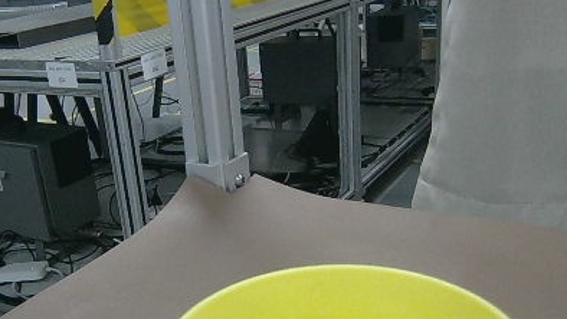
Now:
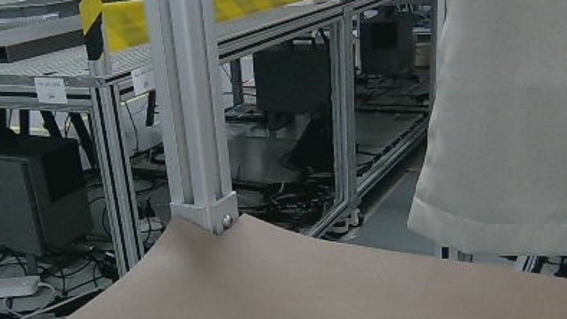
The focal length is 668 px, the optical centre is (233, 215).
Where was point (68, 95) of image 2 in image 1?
[79, 79]
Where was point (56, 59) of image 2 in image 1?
[67, 45]
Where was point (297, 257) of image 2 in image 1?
[306, 212]
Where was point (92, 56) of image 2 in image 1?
[103, 40]
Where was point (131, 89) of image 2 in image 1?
[141, 74]
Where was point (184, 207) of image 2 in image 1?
[199, 166]
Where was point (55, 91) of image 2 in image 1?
[66, 75]
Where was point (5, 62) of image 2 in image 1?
[15, 48]
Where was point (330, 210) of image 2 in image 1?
hidden
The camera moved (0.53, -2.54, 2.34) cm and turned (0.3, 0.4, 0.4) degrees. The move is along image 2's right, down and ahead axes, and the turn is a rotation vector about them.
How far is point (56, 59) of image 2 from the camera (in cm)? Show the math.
In image 1: (67, 45)
Lens distortion: small
With the camera's turn undone = (67, 45) rotated by (-0.3, -0.4, -0.4) degrees = (61, 50)
Shift in y = 50 - 59 = -9 px, too small to triangulate
Depth ~ 150.9 cm
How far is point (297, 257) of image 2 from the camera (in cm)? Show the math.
In image 1: (306, 212)
Lens distortion: small
With the camera's turn undone = (306, 212) rotated by (-0.3, -0.4, -0.4) degrees = (301, 215)
Shift in y = 215 - 257 = -42 px
Pixels from centre = 215 - 215 = 0 px
Depth = (focal length * move down - pixels from centre * move ahead) / shift = (668 * (-2.54) - 0 * 2.34) / (-42) = (-1696.72 - 0) / (-42) = -1696.72 / (-42) = 40.4 cm
